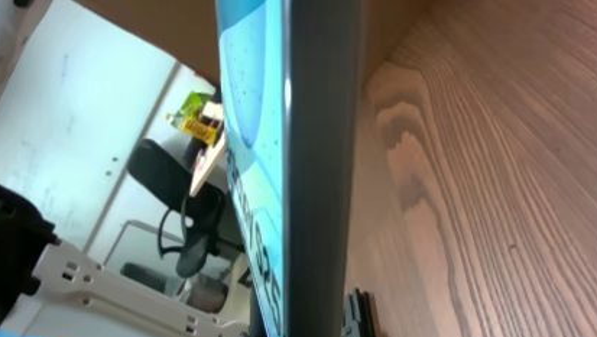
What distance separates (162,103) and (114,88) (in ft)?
0.874

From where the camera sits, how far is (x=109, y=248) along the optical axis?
3.173 m

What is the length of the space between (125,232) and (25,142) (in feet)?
2.805

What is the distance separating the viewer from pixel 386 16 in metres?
0.758

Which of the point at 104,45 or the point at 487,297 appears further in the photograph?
the point at 104,45

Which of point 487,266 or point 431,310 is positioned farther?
point 431,310

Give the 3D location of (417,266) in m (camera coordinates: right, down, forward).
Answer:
(0.128, 0.107, 0.514)

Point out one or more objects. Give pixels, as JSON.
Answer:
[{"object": "phone", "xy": [317, 148]}]

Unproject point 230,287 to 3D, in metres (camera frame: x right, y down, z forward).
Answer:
(-0.454, 0.790, 3.071)

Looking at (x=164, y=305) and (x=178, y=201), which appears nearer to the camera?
(x=164, y=305)

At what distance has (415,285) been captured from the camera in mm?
502

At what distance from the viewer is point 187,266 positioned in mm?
2625

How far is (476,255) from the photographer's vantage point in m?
0.449

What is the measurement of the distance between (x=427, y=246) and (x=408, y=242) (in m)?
0.032

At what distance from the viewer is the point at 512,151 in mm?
470

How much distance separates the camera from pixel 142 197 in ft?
9.744

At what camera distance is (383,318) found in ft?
1.719

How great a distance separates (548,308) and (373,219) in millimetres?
279
